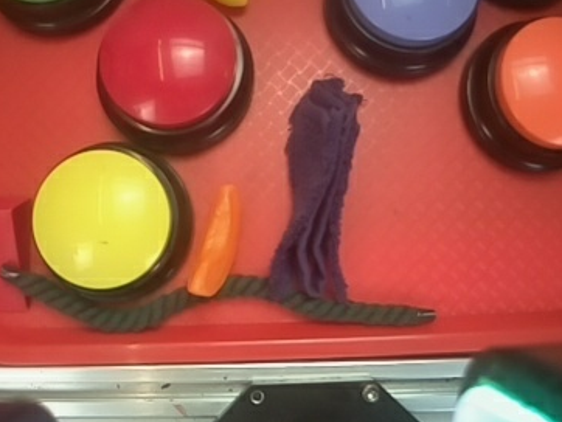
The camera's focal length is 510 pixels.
which nearer point (536, 283) vs point (328, 160) = point (328, 160)
greater camera distance (point (416, 162), the dark purple fuzzy folded cloth) = point (416, 162)
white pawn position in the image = white pawn not found
the red tray at (482, 225) camera range = 0.289 m
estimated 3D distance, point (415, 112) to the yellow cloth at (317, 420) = not in view
